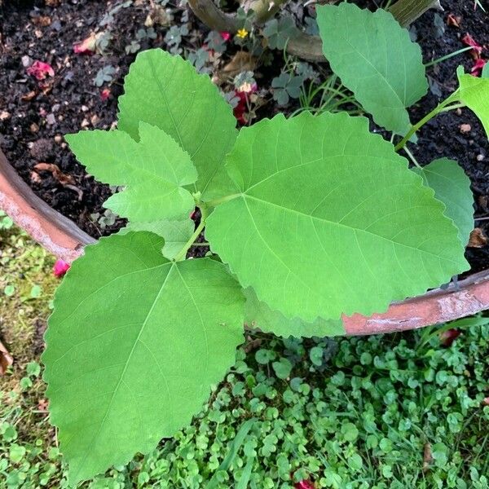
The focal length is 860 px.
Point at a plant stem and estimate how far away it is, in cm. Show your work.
Position in the image: (430, 116)
Endpoints: (394, 148), (457, 95)
Apparent size = sqrt((457 - 394)^2 + (148 - 95)^2) = 82 px
True size: about 4.8 cm
Distance = focal length * true size / apparent size = 860 * 4.8 / 82 = 50.3 cm
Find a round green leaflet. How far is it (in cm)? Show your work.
Position in the image: (328, 220)
Endpoints: (228, 171), (465, 269)
Apparent size = sqrt((465 - 228)^2 + (269 - 171)^2) = 256 px
True size: about 13.2 cm
Distance = focal length * true size / apparent size = 860 * 13.2 / 256 = 44.3 cm
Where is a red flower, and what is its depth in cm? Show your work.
Position in the image: (243, 101)
Endpoints: (238, 121), (248, 83)
Apparent size = sqrt((248 - 238)^2 + (121 - 83)^2) = 39 px
True size: about 3.1 cm
Distance = focal length * true size / apparent size = 860 * 3.1 / 39 = 68.4 cm
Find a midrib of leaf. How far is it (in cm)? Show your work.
Position in the image: (129, 359)
Endpoints: (77, 477), (174, 263)
Apparent size = sqrt((174 - 77)^2 + (477 - 263)^2) = 235 px
True size: about 12.5 cm
Distance = focal length * true size / apparent size = 860 * 12.5 / 235 = 45.7 cm
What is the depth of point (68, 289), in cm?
44.8
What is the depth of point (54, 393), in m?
0.444
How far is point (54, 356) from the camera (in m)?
0.446
